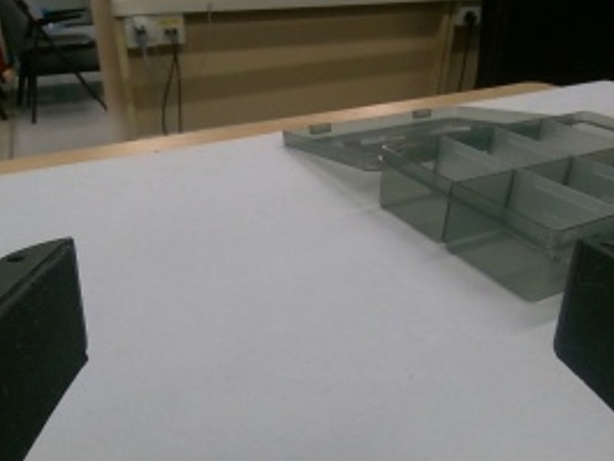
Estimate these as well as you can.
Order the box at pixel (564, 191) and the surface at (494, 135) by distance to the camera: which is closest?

Looks like the box at pixel (564, 191).

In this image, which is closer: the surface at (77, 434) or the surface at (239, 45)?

Closer: the surface at (77, 434)

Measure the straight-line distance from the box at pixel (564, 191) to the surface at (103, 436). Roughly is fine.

I get 26 centimetres.

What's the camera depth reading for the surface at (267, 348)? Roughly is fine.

It's about 22 centimetres away.

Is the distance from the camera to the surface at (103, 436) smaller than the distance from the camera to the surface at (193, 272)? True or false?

true

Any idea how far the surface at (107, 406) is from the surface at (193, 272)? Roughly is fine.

Looks like 10 centimetres.

